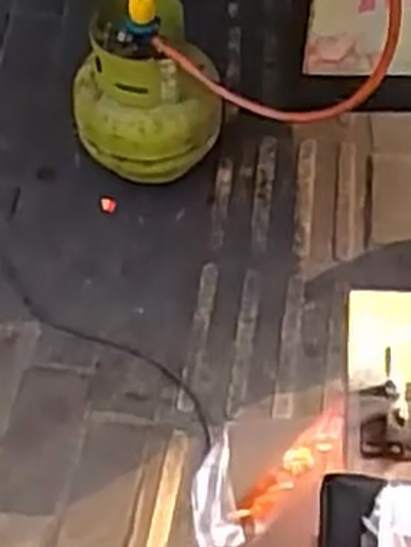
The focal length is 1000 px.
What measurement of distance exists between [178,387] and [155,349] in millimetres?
68

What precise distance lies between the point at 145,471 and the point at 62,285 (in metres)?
0.34

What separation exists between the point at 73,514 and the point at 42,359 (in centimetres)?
24.0

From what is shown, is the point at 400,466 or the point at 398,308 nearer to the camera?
the point at 400,466

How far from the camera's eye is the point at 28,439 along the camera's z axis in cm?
153.0

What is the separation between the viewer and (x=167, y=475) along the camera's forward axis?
1.47 metres

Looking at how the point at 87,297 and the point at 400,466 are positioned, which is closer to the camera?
the point at 400,466

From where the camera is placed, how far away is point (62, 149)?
1.78 m

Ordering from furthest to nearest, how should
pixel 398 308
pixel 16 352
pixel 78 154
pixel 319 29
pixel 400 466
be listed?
pixel 78 154 > pixel 16 352 > pixel 319 29 > pixel 398 308 > pixel 400 466

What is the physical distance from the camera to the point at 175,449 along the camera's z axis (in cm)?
148.4

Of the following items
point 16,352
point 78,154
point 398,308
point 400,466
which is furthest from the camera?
point 78,154

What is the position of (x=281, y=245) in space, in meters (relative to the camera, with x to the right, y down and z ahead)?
(0.127, -0.047, 1.672)

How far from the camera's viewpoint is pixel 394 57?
1374 mm

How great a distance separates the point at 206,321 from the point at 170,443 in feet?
0.65

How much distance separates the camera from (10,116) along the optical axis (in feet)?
6.03

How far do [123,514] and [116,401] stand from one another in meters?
0.16

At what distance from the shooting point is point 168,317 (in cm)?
156.9

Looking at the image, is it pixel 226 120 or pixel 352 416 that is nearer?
pixel 352 416

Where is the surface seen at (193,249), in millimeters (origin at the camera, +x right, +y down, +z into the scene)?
(-20, -41, 1688)

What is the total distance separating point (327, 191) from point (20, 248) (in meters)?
0.52

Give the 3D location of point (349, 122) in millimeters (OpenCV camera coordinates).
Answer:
(245, -256, 1674)

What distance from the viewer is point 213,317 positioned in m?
1.63

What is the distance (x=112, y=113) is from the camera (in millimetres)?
1614
